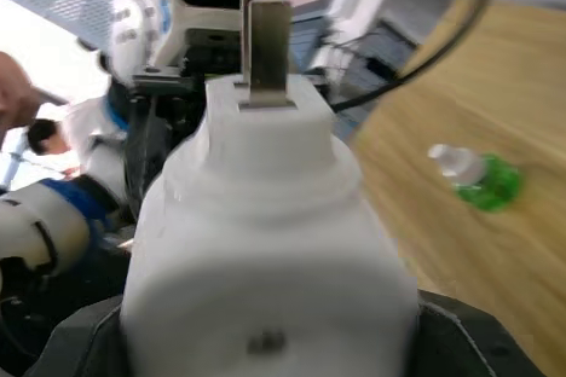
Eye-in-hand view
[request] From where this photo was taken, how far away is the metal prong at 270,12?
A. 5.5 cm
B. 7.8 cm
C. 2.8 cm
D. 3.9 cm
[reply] B
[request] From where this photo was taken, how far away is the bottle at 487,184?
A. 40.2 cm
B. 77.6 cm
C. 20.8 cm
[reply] A
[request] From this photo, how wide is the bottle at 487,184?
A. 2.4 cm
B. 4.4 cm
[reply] B
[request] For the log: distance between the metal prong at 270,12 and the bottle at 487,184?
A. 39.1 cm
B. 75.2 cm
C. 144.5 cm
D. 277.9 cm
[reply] A
